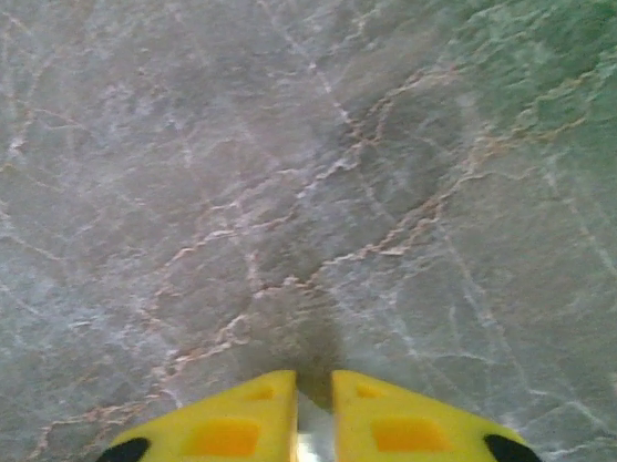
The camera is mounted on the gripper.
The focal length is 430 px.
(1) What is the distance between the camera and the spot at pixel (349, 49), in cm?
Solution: 8.1 cm
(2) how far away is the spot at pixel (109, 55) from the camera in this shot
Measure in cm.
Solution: 8.8 cm
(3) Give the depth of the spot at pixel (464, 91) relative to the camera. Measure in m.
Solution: 0.079 m
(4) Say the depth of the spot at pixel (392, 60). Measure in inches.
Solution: 3.1 in
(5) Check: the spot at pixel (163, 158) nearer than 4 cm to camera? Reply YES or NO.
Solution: NO
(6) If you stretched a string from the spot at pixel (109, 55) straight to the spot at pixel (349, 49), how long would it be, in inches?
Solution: 1.9 in
